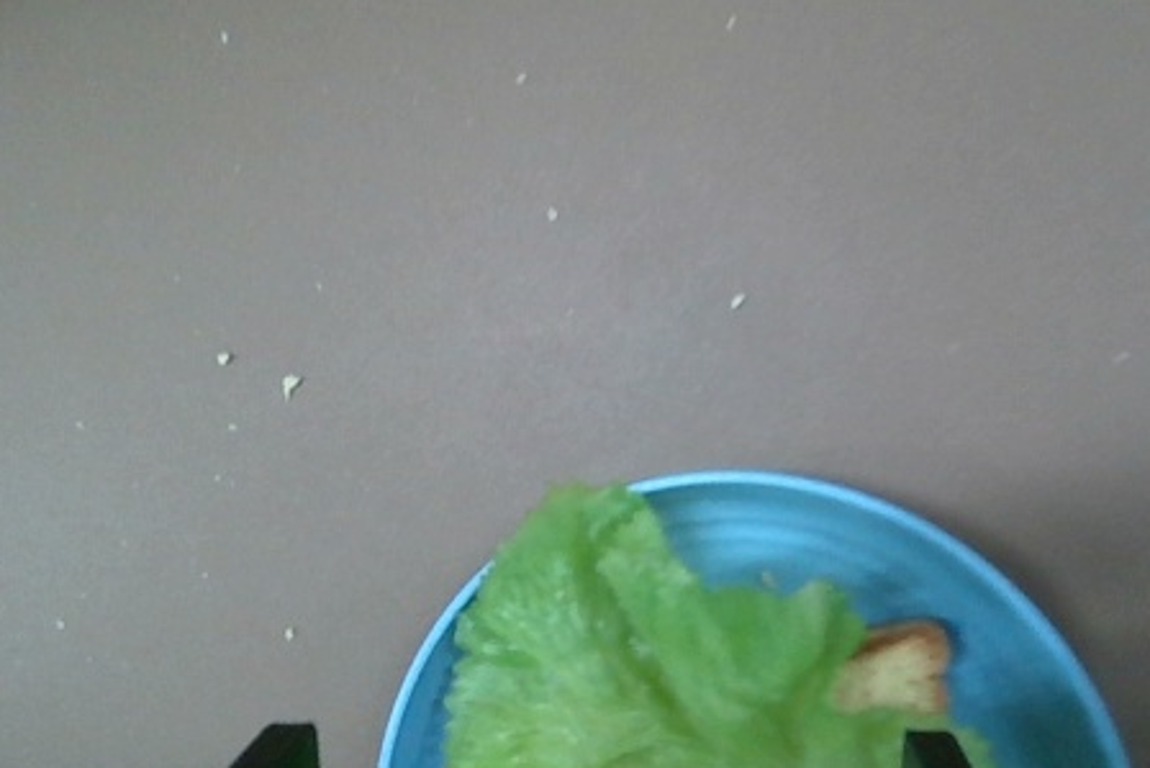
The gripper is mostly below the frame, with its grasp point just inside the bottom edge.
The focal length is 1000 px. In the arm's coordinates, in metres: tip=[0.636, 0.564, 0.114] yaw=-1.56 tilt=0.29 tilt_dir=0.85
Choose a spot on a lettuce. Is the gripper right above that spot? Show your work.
Lettuce: at (658, 764)
Where the gripper would land: (712, 658)
Error right in the picture ~ -0.015 m
Error up in the picture ~ -0.027 m
Picture right, in the arm's axes = (cos(yaw), sin(yaw)) = (cos(-1.56), sin(-1.56)) = (0.011, -1.000)
Picture up, in the arm's axes = (-sin(yaw), cos(yaw)) = (1.000, 0.011)
Move = error right * picture right + error up * picture up = -0.015 * (0.011, -1.000) + (-0.027) * (1.000, 0.011) = (-0.027, 0.015) m
Goal = tip + move = (0.636, 0.564) + (-0.027, 0.015) = (0.609, 0.579) m
Length of the move = sqrt((-0.027)**2 + 0.015**2) = 0.031 m
Lined up (within 0.02 m)? 0.031 >= 0.02, so no
